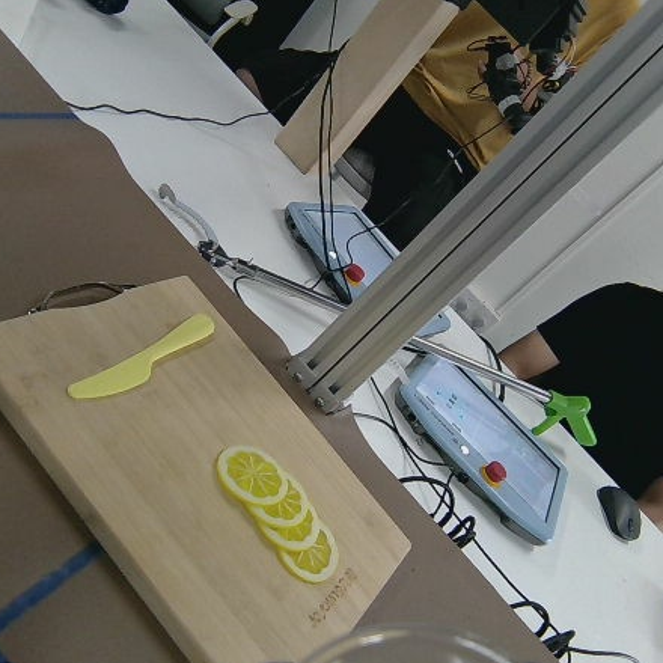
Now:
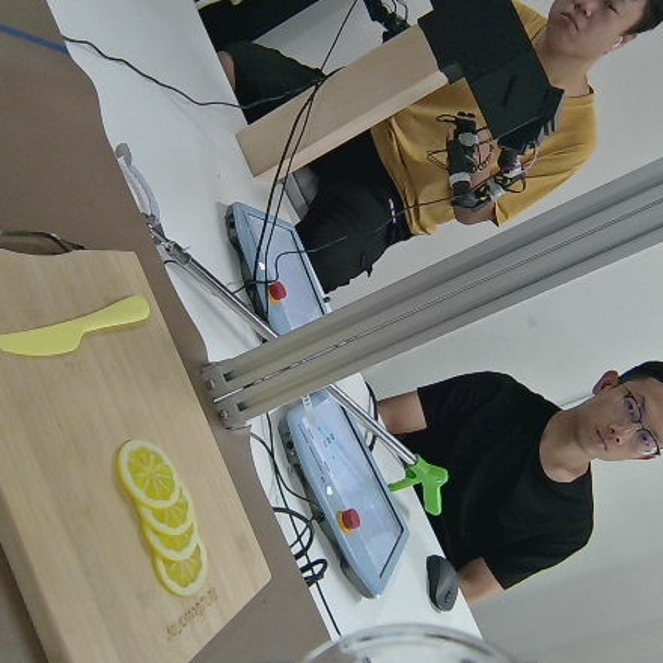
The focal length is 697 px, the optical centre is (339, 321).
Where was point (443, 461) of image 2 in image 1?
[585, 390]
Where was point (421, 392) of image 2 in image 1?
[542, 329]
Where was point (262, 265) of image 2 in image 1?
[333, 253]
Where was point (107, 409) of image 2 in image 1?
[195, 425]
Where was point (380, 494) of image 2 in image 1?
[524, 440]
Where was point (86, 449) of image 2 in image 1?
[183, 468]
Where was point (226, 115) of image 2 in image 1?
[259, 125]
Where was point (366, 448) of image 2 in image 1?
[496, 399]
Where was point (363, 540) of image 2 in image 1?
[517, 489]
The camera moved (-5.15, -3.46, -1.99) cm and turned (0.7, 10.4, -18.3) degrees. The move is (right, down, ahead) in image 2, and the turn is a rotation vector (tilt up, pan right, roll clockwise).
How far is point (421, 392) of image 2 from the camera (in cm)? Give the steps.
In image 1: (542, 329)
Lens distortion: small
Without the rotation = (542, 329) rotated by (-0.7, -10.4, 18.3) degrees = (399, 379)
Parallax in x = 399 - 421 = -22 px
Pixels from centre = 399 - 339 = 60 px
Depth = (focal length × move right - pixels from centre × move ahead) / parallax = (697 × (-5.15) - 60 × (-1.99)) / (-22) = (-3589.55 - (-119.4)) / (-22) = -3470.15 / (-22) = 157.7 cm
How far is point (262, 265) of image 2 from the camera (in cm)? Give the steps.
In image 1: (333, 253)
Lens distortion: small
Without the rotation = (333, 253) rotated by (-0.7, -10.4, 18.3) degrees = (228, 242)
Parallax in x = 228 - 262 = -34 px
Pixels from centre = 228 - 339 = -111 px
Depth = (focal length × move right - pixels from centre × move ahead) / parallax = (697 × (-5.15) - (-111) × (-1.99)) / (-34) = (-3589.55 - 220.89) / (-34) = -3810.44 / (-34) = 112.1 cm
